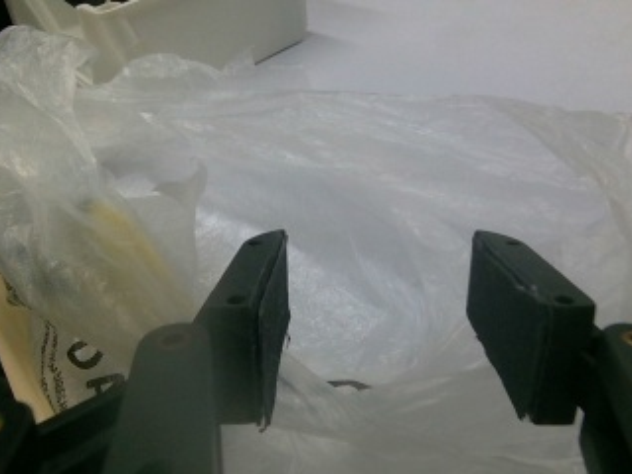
> Looking at this photo, what's the depth of the point at x=542, y=28 (cm)? A rough figure will do.
34
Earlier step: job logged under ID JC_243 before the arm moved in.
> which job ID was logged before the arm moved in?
The logged job ID was JC_243.
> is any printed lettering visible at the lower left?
Yes, there's some dark printed lettering at the lower left.
> Which object lies further away from the lens, the crinkly plastic bag located at x=368, y=168 or the point at x=245, y=399?
crinkly plastic bag located at x=368, y=168
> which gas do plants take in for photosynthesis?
Carbon dioxide
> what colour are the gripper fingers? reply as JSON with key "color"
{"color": "black"}
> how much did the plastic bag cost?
I can't tell the bag's price from a photo.
